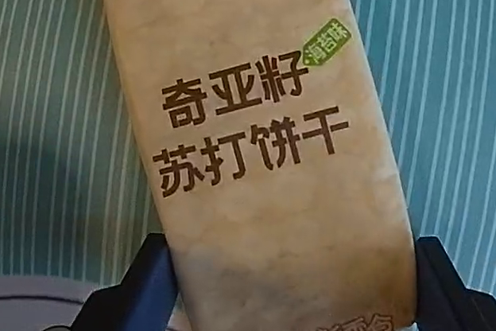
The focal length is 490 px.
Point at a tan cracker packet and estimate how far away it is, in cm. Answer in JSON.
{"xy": [247, 82], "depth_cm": 10.6}
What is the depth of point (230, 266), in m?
0.102
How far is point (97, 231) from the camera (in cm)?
12.6
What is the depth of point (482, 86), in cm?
13.0
